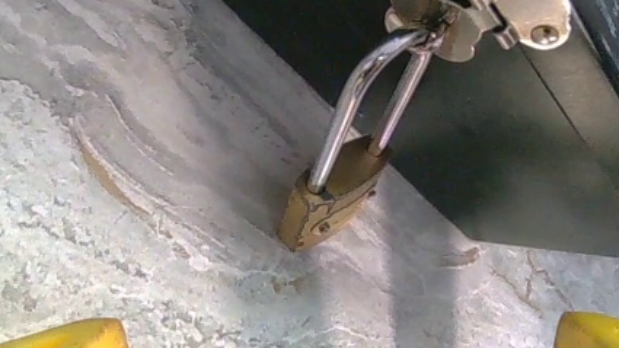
### If the image is rotated 180 degrees, which side of the hasp near (x=497, y=15) does the padlock near (x=329, y=198) end up on: right or left?
(a) right (b) left
(a)

### If every pixel's y is replaced by the image height minus y, which side of the padlock near (x=329, y=198) does the hasp near (x=497, y=15) land on, left or right?
(a) left (b) right
(b)

